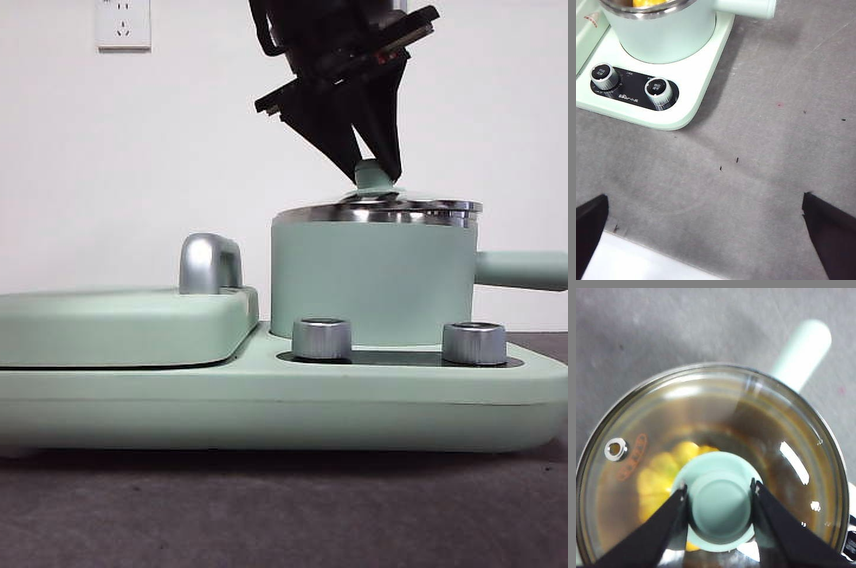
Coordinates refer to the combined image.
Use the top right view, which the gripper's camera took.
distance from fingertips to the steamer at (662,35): 0.276m
